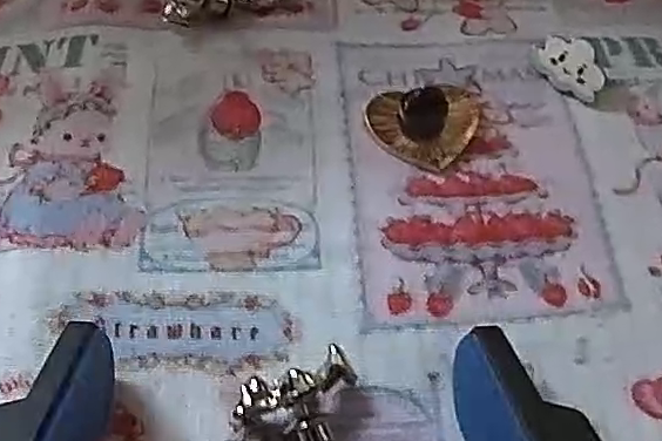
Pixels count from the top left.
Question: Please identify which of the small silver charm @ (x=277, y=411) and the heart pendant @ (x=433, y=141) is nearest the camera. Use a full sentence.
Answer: From the camera's viewpoint, the closer of the small silver charm @ (x=277, y=411) and the heart pendant @ (x=433, y=141) is the small silver charm.

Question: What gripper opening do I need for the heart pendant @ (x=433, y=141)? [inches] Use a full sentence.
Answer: A grasp on the heart pendant @ (x=433, y=141) requires a jaw opening of about 1.0 inches.

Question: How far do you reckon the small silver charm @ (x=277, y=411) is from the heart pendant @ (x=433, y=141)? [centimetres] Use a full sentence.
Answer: The direct distance between the small silver charm @ (x=277, y=411) and the heart pendant @ (x=433, y=141) works out to 6.8 centimetres.

